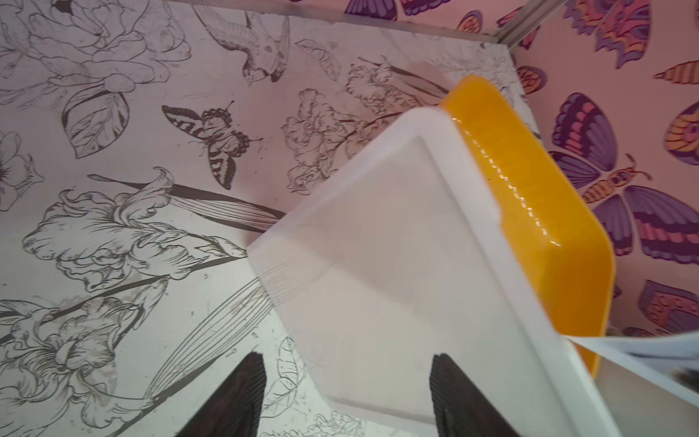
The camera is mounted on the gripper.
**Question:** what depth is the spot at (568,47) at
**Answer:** Around 507 mm.

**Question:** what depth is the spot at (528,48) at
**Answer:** Around 567 mm.

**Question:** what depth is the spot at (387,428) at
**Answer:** Around 288 mm.

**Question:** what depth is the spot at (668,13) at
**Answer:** Around 400 mm.

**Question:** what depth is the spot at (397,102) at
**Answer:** Around 399 mm.

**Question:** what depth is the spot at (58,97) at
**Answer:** Around 234 mm.

